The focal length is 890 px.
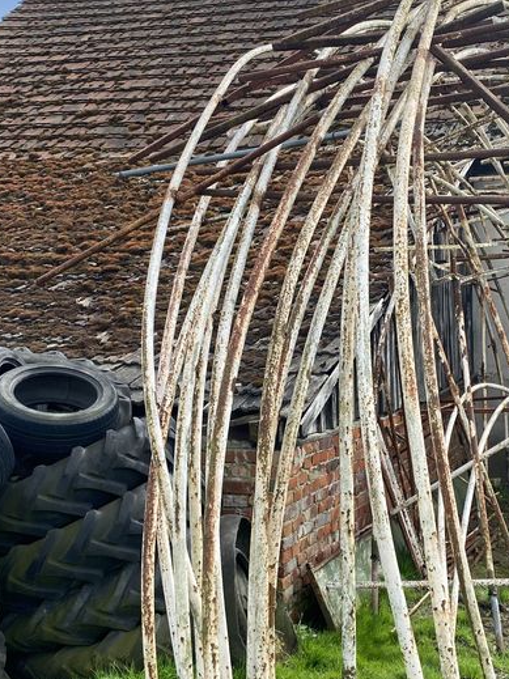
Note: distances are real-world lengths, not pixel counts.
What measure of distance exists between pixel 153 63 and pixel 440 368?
5288mm

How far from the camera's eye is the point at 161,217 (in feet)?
10.9

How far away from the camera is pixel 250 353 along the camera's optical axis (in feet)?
17.5

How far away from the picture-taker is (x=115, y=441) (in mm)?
4589

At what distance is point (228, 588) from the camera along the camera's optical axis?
14.3 feet

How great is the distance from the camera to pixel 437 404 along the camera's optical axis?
232 cm

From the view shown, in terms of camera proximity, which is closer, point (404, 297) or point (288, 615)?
point (404, 297)

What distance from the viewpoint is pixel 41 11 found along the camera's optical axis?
41.3ft

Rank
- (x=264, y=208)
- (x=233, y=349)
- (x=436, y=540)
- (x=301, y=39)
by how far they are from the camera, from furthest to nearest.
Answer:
(x=264, y=208)
(x=301, y=39)
(x=233, y=349)
(x=436, y=540)

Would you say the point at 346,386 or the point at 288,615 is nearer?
the point at 346,386

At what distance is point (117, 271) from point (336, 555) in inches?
110

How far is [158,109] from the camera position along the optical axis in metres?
9.35

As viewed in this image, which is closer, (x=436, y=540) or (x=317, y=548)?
(x=436, y=540)

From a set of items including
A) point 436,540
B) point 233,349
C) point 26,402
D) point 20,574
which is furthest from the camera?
point 26,402

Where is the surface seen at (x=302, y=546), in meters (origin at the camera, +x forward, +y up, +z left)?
(5.20, -1.22, -0.29)

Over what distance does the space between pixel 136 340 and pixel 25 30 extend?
769 cm

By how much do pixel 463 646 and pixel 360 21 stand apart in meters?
3.24

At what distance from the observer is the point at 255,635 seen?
2129mm

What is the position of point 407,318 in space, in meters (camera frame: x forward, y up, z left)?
(2.37, 0.06, -0.41)

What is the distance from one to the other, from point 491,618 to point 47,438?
275cm

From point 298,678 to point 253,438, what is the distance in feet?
4.53

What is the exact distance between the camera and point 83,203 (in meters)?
8.13

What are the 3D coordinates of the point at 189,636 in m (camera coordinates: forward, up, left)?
(2.34, -0.78, 0.17)
